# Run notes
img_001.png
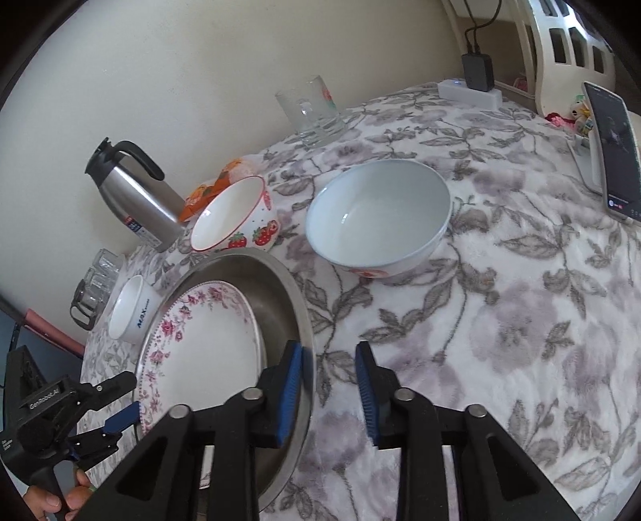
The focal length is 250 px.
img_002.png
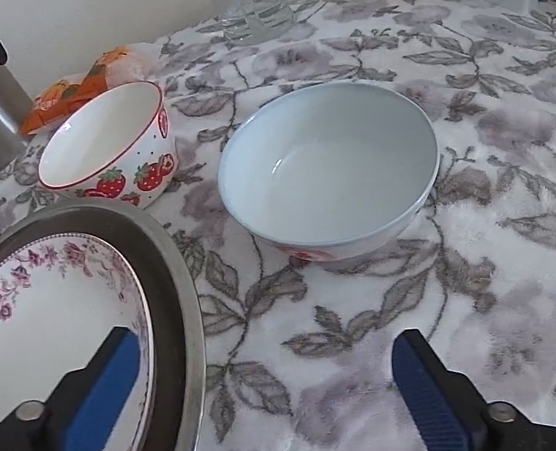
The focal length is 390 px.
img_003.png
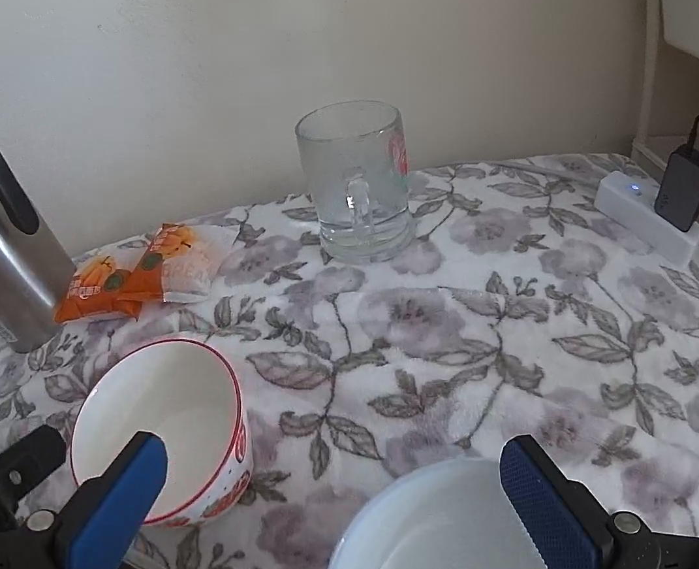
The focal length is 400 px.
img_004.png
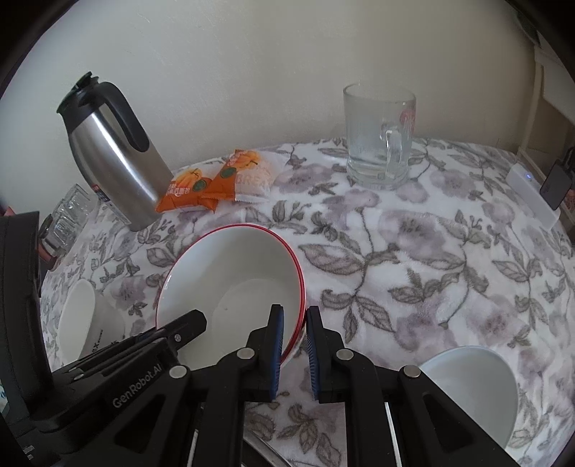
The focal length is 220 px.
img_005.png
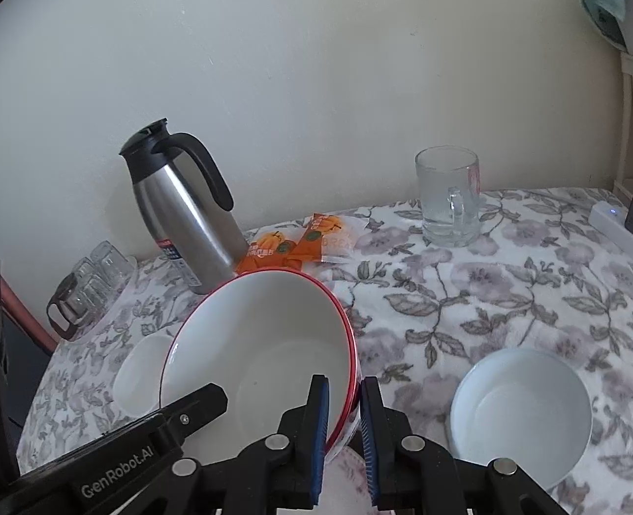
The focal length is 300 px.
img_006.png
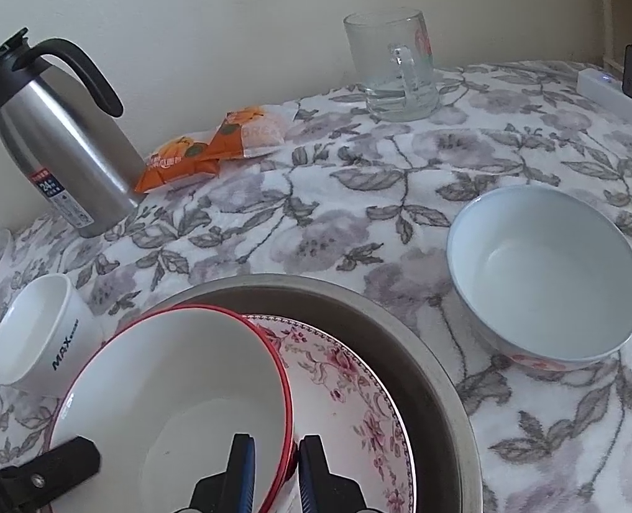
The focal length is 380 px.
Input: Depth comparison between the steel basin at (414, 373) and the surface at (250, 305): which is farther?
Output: the surface at (250, 305)
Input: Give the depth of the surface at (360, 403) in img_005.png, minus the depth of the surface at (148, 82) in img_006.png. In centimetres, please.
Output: -36.5cm
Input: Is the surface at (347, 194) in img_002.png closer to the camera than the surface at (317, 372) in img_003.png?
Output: yes
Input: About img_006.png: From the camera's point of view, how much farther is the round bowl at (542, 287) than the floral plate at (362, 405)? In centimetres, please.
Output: 3.8cm
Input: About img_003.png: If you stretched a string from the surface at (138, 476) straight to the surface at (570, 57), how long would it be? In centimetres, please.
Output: 54.0cm
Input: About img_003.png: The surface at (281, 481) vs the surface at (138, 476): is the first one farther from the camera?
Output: yes
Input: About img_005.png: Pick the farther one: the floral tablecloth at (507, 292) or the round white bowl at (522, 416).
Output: the floral tablecloth
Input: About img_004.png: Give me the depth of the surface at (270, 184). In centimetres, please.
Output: 26.6cm
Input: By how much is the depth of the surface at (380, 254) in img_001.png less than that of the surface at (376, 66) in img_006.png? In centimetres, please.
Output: 15.8cm
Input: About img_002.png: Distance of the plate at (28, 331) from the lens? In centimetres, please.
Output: 20.7cm
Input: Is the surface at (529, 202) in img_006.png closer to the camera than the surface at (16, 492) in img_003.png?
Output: no
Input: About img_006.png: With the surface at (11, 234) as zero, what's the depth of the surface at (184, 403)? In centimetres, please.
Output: -37.5cm
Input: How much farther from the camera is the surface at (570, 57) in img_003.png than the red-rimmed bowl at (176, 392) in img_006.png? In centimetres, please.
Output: 20.5cm
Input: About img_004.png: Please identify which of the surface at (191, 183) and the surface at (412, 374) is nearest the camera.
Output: the surface at (412, 374)
